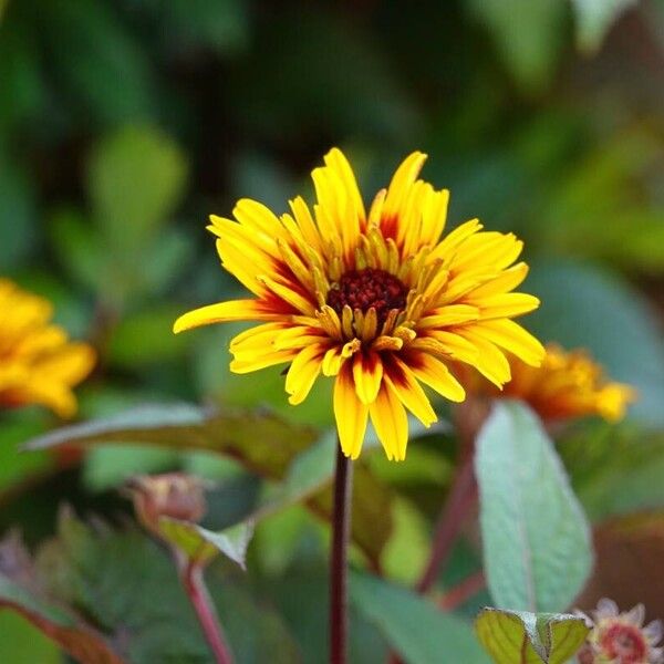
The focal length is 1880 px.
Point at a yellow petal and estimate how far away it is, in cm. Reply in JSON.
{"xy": [227, 314], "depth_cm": 32.9}
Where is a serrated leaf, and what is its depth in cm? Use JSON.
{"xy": [255, 454], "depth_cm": 40.9}
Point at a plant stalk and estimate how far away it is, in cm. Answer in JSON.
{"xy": [450, 520], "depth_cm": 43.3}
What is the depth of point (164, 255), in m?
0.580
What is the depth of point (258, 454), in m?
0.409
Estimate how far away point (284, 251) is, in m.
0.338
